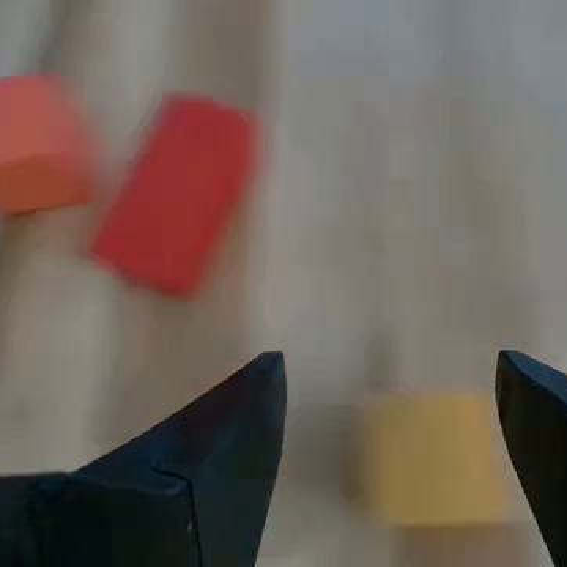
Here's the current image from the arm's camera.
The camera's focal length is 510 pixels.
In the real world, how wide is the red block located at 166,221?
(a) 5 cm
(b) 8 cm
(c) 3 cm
c
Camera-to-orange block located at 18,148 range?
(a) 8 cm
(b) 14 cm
b
